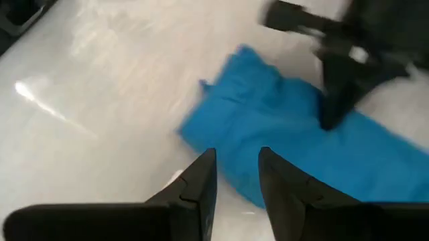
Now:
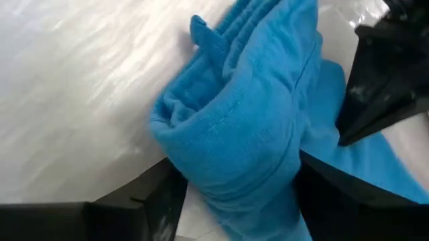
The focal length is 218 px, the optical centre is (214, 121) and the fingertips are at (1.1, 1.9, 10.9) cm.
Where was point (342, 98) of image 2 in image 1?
[314, 97]
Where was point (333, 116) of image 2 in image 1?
[307, 110]
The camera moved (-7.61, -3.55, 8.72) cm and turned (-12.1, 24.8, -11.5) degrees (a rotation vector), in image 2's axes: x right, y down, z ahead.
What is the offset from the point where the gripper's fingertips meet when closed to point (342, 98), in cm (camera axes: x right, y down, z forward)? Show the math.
In image 1: (314, 97)
Lens distortion: small
With the camera's turn undone = (314, 97) rotated by (12.1, -24.8, 11.5) degrees = (222, 63)
Shift in x = 222 − 342 = -120 px
Pixels from centre = 222 − 214 = 8 px
Depth = (focal length × move right − pixels from centre × move ahead) ÷ shift = (218 × (-7.61) − 8 × 8.72) ÷ (-120) = (-1658.98 − 69.76) ÷ (-120) = -1728.74 ÷ (-120) = 14.4 cm
Right of the camera = (x − centre x) × depth ÷ focal length = (342 − 214) × 14.4 ÷ 218 = 8.5 cm
Down from the camera = (y − centre y) × depth ÷ focal length = (98 − 121) × 14.4 ÷ 218 = -1.5 cm
Offset = (right, down, depth) − fingertips = (8.5, -1.5, 14.4) − (1.1, 1.9, 10.9) = (7.4, -3.4, 3.5) cm
Between the fingers? no
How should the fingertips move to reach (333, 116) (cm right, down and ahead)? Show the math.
In image 1: (307, 110)
Lens distortion: small
With the camera's turn undone = (307, 110) rotated by (12.1, -24.8, 11.5) degrees = (214, 74)
Shift in x = 214 − 333 = -119 px
Pixels from centre = 214 − 214 = 0 px
Depth = (focal length × move right − pixels from centre × move ahead) ÷ shift = (218 × (-7.61) − 0 × 8.72) ÷ (-119) = (-1658.98 − 0) ÷ (-119) = -1658.98 ÷ (-119) = 13.9 cm
Right of the camera = (x − centre x) × depth ÷ focal length = (333 − 214) × 13.9 ÷ 218 = 7.6 cm
Down from the camera = (y − centre y) × depth ÷ focal length = (116 − 121) × 13.9 ÷ 218 = -0.3 cm
Offset = (right, down, depth) − fingertips = (7.6, -0.3, 13.9) − (1.1, 1.9, 10.9) = (6.5, -2.2, 3.0) cm
Between the fingers? no
